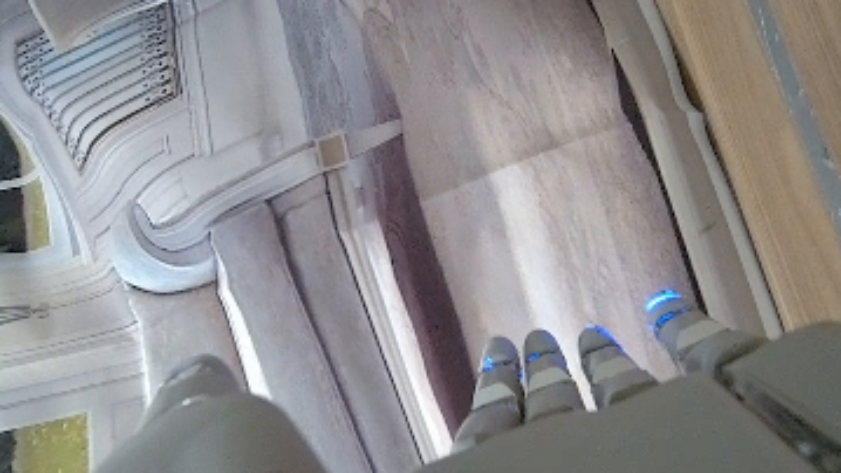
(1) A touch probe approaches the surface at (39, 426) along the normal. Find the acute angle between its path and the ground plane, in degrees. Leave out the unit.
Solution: 18
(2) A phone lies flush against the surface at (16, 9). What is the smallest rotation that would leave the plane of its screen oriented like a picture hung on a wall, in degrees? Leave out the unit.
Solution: 4
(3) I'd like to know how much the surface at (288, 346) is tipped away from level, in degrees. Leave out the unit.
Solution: 71
